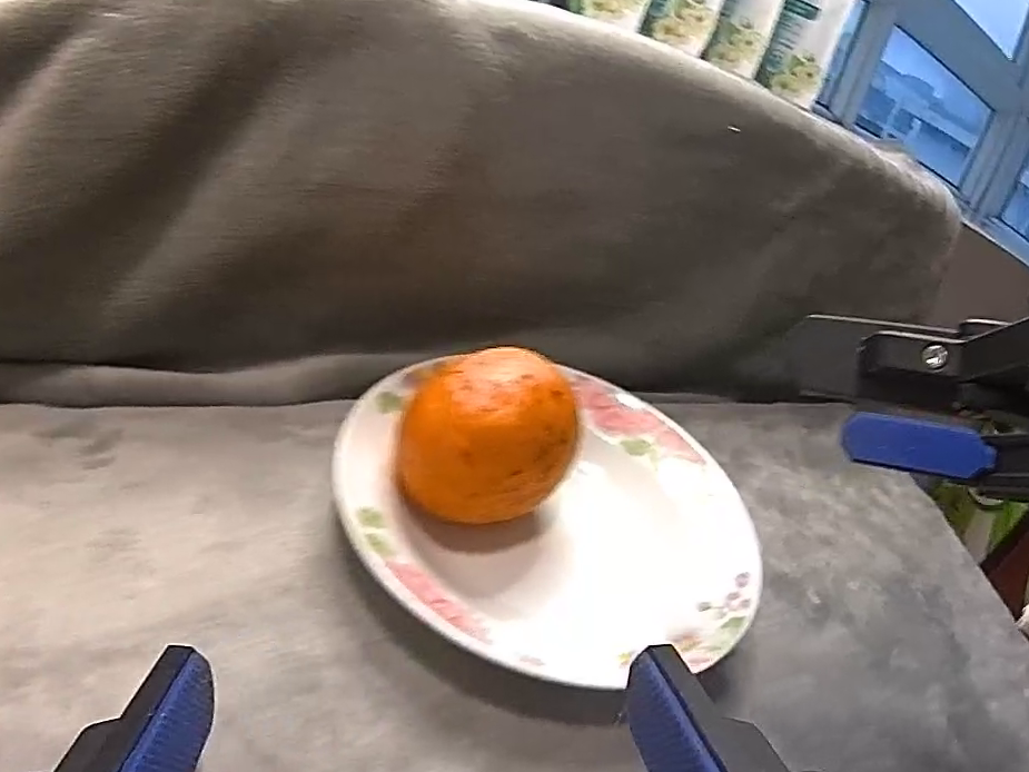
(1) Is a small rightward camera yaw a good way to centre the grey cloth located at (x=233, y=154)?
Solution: no
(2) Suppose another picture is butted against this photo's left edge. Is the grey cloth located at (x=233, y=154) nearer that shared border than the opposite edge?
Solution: yes
